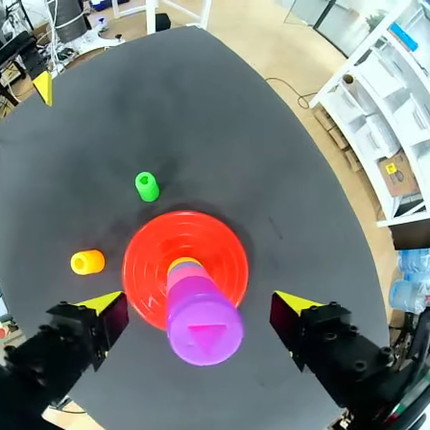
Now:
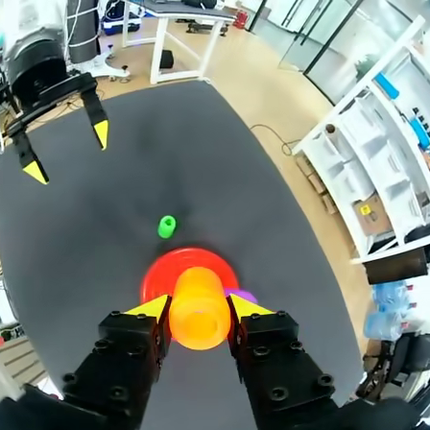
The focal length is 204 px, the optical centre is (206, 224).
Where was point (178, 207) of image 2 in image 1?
[164, 165]
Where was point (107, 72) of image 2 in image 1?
[102, 44]
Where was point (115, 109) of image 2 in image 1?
[93, 71]
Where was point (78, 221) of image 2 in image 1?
[55, 195]
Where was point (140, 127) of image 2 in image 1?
[120, 82]
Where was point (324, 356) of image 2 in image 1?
hidden
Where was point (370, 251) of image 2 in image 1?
[396, 214]
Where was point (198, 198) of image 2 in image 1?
[189, 149]
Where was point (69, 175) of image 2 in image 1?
[46, 148]
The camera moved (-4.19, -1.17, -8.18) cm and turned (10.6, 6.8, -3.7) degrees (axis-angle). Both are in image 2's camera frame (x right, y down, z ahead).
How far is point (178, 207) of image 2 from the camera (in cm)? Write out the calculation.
In image 1: (164, 165)
Lens distortion: small
With the camera's turn undone = (164, 165) rotated by (-10.6, -6.8, 3.7) degrees = (143, 200)
Disparity in x = 143 − 178 = -35 px
Pixels from centre = 143 − 206 = -63 px
Depth = (focal length × move right − pixels from centre × move ahead) / disparity = (204 × (-4.19) − (-63) × (-8.18)) / (-35) = (-854.76 − 515.34) / (-35) = -1370.1 / (-35) = 39.1 cm
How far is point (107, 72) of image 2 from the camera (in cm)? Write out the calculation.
In image 1: (102, 44)
Lens distortion: too large to triangulate
Depth by eye ≈ 127.4 cm
